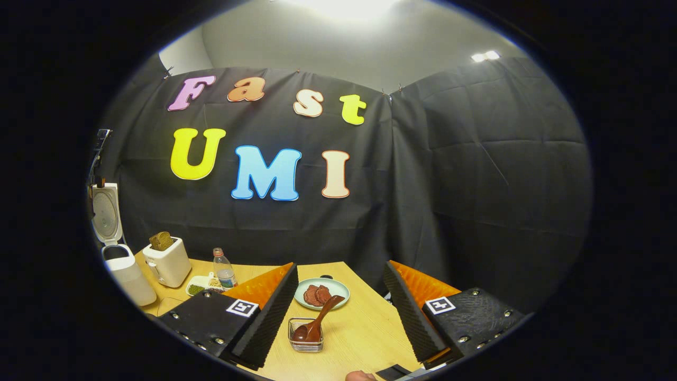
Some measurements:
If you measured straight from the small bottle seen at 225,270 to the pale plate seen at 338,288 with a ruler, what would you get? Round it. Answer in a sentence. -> distance from the small bottle seen at 225,270 to the pale plate seen at 338,288 is roughly 15 in
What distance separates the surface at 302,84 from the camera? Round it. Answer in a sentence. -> The camera sees the surface at 302,84 at a depth of 35 in.
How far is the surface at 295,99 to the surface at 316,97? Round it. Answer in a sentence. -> The distance from the surface at 295,99 to the surface at 316,97 is 6 in.
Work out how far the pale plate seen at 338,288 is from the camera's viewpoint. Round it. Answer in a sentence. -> Seen from the camera, the pale plate seen at 338,288 lies at a depth of 20 in.
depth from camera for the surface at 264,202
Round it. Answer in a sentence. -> The surface at 264,202 lies at roughly 30 in from the camera.
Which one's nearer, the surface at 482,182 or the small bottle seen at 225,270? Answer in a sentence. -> The nearer to the camera, of the surface at 482,182 and the small bottle seen at 225,270, is the small bottle seen at 225,270.
